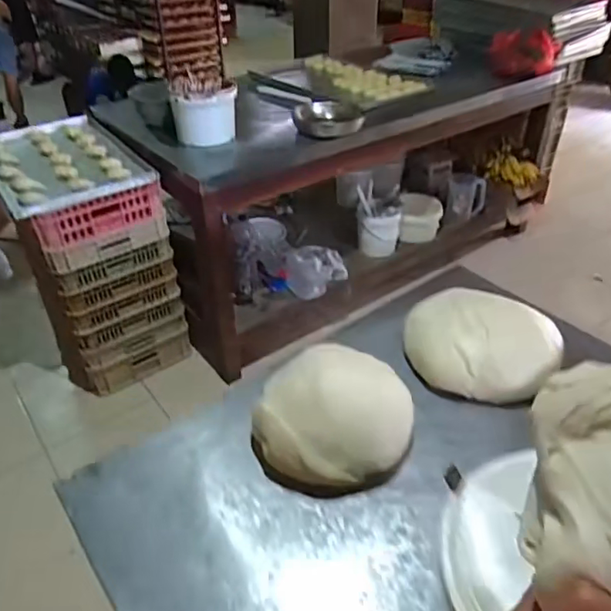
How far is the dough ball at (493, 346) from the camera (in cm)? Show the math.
Edge pixels: (403, 346), (564, 346)
Actual size ~ 27.5 cm
Apparent size = 564 - 403 = 161 px
Focal length ~ 560 px
Distance from the camera = focal length * actual size / apparent size = 560 * 27.5 / 161 = 95.7 cm
